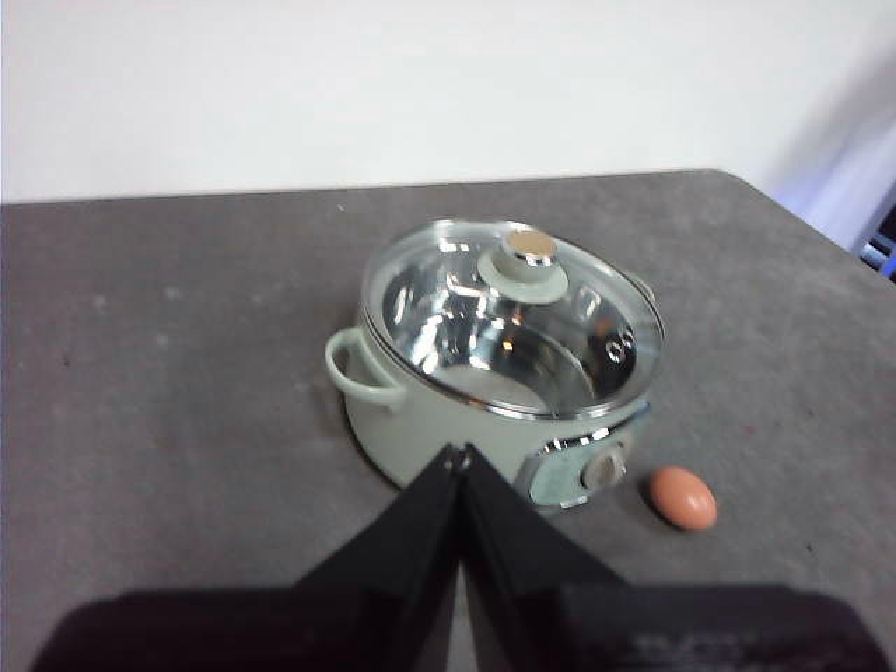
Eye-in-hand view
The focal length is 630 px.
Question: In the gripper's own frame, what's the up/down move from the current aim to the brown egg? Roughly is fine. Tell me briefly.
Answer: Estimate: 231 mm down.

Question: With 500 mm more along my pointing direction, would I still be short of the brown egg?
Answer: No.

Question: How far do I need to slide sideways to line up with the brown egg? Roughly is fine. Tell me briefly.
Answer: Just about 182 mm to the right.

